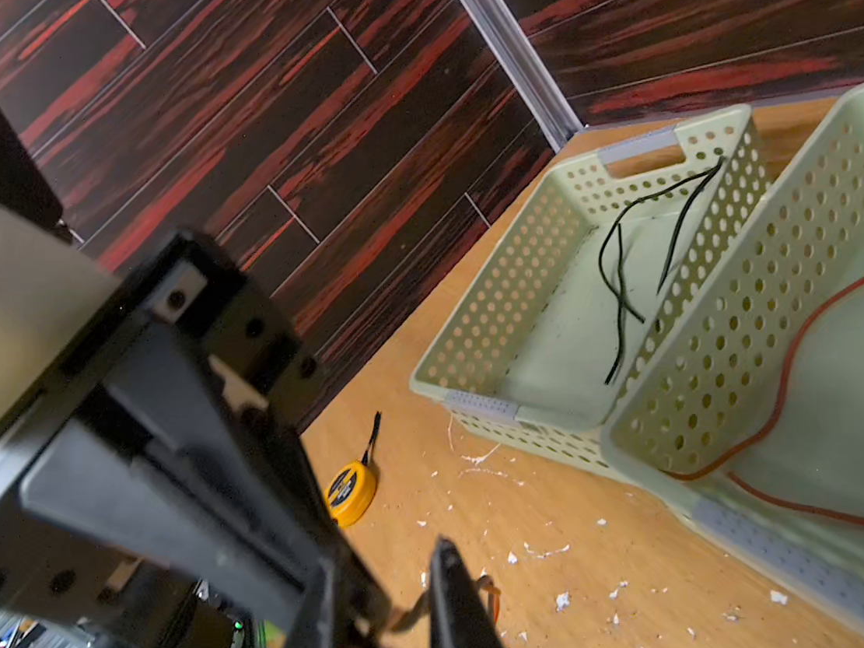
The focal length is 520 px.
The left/right gap between the gripper fingers and the white perforated plastic basket located at 516,362 measures 135 mm to the right.
